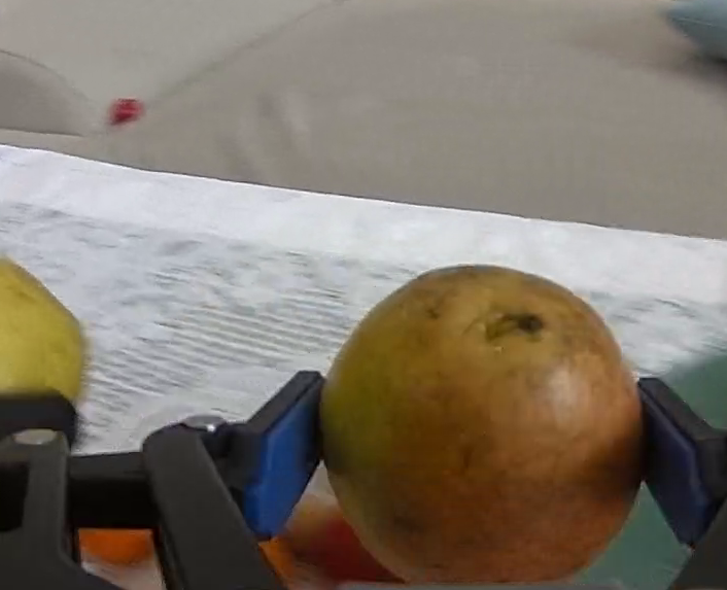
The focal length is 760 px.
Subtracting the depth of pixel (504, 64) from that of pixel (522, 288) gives -0.591 meters.
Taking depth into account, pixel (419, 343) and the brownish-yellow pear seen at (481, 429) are 0.016 meters apart.
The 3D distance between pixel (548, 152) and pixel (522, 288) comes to 0.477 meters.
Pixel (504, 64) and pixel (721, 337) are 0.423 meters apart.
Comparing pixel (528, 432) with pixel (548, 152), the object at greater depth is pixel (548, 152).
